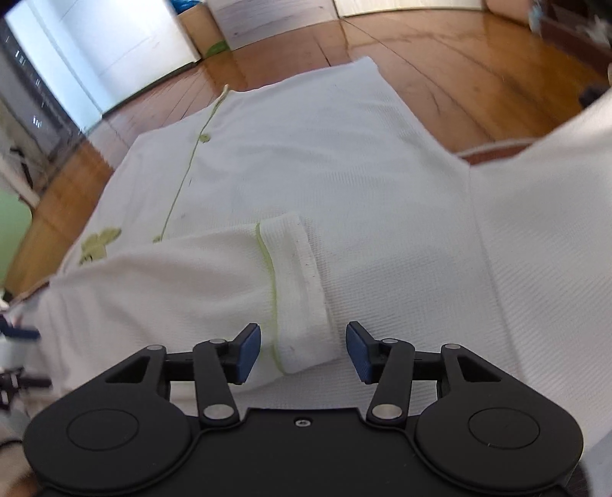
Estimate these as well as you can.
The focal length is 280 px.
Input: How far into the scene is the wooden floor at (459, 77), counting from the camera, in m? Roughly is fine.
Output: 0.32 m
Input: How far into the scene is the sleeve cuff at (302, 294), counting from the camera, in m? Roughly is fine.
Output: 0.16 m
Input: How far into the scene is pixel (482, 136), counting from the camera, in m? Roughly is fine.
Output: 0.24 m
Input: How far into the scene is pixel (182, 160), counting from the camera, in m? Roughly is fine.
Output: 0.38 m
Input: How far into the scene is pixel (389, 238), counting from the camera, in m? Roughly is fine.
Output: 0.19 m
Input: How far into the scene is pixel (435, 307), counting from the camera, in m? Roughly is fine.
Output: 0.16 m
